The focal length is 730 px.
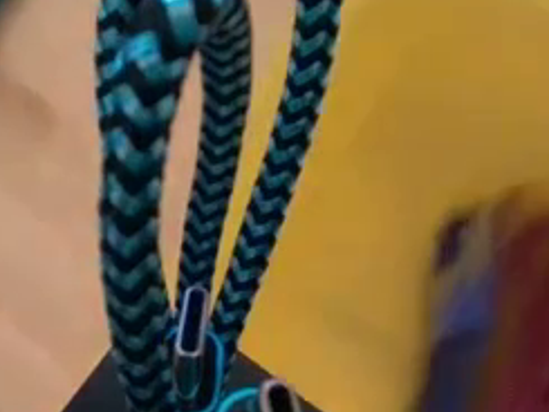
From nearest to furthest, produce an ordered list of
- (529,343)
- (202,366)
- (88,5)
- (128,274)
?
(128,274), (202,366), (529,343), (88,5)

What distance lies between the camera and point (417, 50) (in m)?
0.262

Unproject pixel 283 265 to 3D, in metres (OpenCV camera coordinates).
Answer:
(0.002, 0.022, 0.276)

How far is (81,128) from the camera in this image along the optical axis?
0.285 m

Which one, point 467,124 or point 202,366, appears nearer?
point 202,366

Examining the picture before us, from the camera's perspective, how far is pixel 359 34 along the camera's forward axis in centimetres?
26.4

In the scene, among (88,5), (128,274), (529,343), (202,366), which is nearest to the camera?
(128,274)

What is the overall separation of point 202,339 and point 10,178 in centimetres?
22.7

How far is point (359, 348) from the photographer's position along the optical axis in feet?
0.898

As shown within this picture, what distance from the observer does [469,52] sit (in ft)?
0.852

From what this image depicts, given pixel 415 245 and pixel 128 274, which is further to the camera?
pixel 415 245

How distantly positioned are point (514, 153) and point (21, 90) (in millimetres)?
184

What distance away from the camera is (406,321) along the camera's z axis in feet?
0.888

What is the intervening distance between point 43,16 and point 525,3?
17.2cm

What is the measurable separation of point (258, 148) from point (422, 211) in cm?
6.0

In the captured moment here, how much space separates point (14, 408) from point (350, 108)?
189mm

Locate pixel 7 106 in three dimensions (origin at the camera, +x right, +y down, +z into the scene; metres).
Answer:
(-0.111, -0.042, 0.290)

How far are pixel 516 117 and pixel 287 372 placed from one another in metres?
0.117

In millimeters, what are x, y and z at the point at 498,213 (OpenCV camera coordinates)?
(70, 3, 260)

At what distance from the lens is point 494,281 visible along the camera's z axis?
9.95 inches

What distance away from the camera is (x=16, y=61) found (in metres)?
0.287

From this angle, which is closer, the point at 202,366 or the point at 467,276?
the point at 202,366

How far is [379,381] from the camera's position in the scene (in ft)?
0.898
